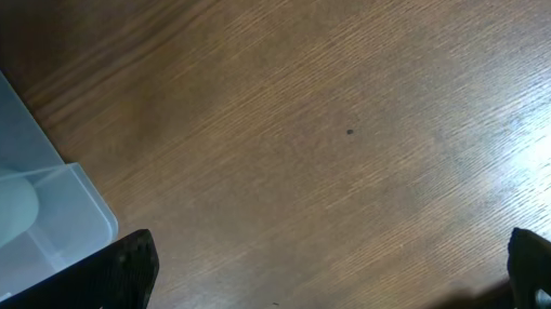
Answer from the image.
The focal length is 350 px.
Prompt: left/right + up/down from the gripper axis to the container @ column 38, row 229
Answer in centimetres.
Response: The gripper should go 24.9 cm to the left and 13.8 cm down.

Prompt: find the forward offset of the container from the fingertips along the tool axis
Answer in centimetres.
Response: About 16.1 cm.

